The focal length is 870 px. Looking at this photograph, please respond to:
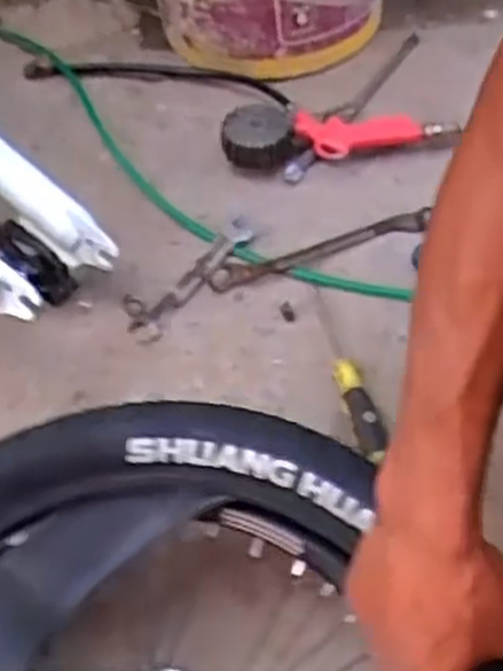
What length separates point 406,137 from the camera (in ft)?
2.868

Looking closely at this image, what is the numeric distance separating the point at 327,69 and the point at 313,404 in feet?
1.493

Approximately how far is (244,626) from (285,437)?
176mm

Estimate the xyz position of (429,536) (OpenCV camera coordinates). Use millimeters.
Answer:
(87, 97, 431)

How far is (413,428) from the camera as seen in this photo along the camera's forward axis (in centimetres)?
41.9

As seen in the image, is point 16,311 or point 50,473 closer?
point 50,473

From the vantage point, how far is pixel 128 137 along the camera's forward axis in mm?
950

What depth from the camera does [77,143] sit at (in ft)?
3.058

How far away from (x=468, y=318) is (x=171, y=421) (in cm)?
22.4

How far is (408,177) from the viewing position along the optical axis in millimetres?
866

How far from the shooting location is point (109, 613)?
0.649 metres

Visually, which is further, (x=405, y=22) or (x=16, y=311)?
(x=405, y=22)

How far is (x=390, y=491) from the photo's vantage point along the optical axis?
1.483 feet

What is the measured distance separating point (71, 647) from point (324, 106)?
2.180 feet

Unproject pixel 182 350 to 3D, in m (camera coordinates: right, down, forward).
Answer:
(-0.060, 0.012, 0.786)

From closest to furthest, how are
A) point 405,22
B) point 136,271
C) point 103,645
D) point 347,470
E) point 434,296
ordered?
point 434,296 < point 347,470 < point 103,645 < point 136,271 < point 405,22

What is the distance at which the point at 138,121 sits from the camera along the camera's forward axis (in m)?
0.971

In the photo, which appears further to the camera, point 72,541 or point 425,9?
point 425,9

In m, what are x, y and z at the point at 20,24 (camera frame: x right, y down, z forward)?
(-0.295, -0.396, 1.110)

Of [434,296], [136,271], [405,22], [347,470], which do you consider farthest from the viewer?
[405,22]

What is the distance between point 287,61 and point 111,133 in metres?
0.211

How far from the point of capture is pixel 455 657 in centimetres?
44.7

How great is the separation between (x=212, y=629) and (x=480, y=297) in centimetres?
36.0
